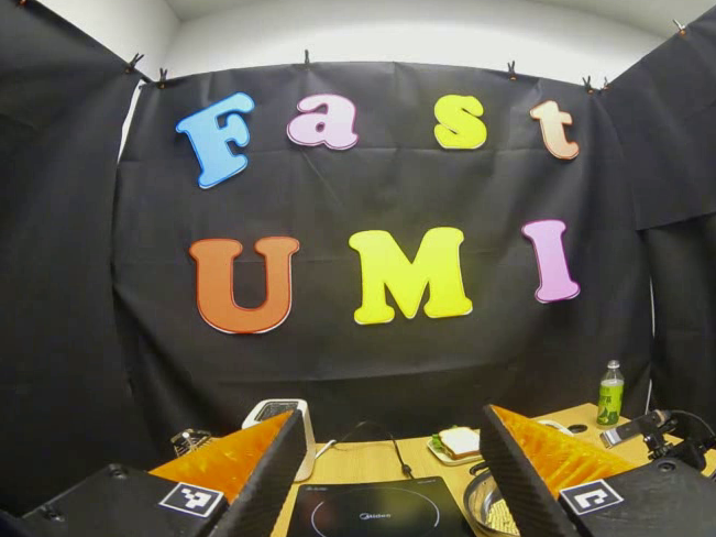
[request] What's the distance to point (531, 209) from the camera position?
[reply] 39.3in.
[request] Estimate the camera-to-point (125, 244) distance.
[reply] 36.0in.
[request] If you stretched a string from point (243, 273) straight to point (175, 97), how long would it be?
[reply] 32.2in.
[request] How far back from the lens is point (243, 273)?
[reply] 37.3in.
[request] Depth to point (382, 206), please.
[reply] 39.2in.
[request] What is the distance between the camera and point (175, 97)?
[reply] 40.6in.
